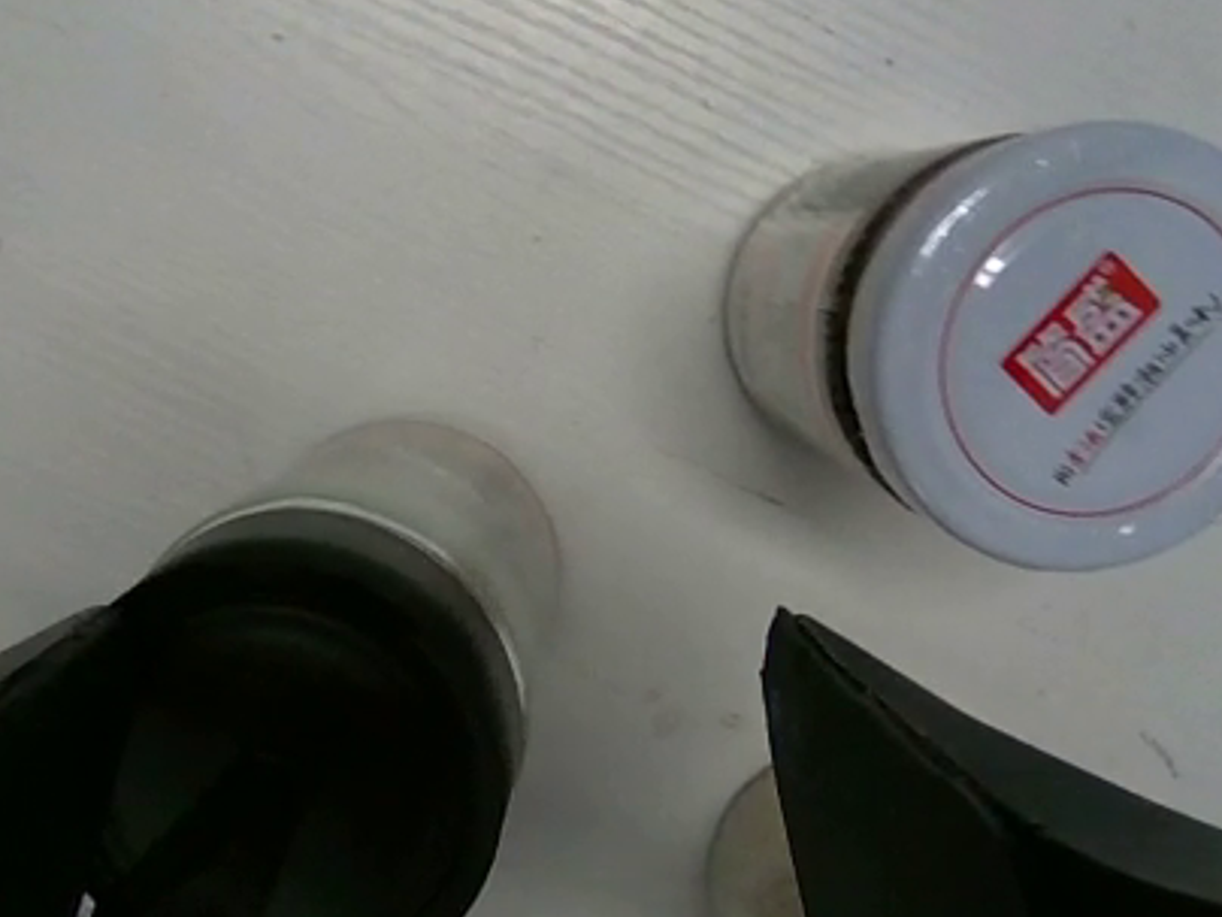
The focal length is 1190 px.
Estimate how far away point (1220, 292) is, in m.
0.156
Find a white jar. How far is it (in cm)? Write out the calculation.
Pixel: (1051, 331)
Endpoints: (989, 139), (1063, 566)
Apparent size = √((1063 - 989)² + (566 - 139)²) = 433 px
Real size ≈ 5.9 cm
Distance = focal length × real size / apparent size = 1190 × 5.9 / 433 = 16.2 cm
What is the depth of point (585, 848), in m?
0.278
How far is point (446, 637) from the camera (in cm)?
14.2
